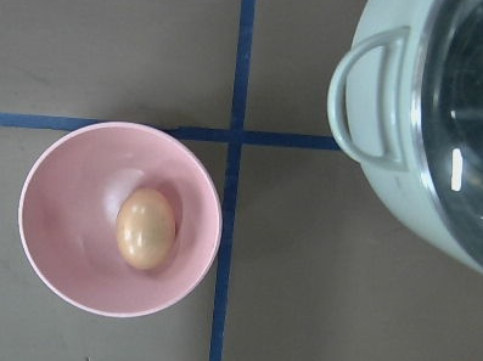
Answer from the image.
Q: With the gripper opened to 3 centimeters, will the egg @ (147, 226) fit between the fingers?
A: no
Q: Let me know the length of the egg @ (147, 226). Report lengths in cm.
A: about 6.0 centimeters
Q: Give me the range from the camera to the egg @ (147, 226). Report lengths in cm.
A: about 39.7 centimeters
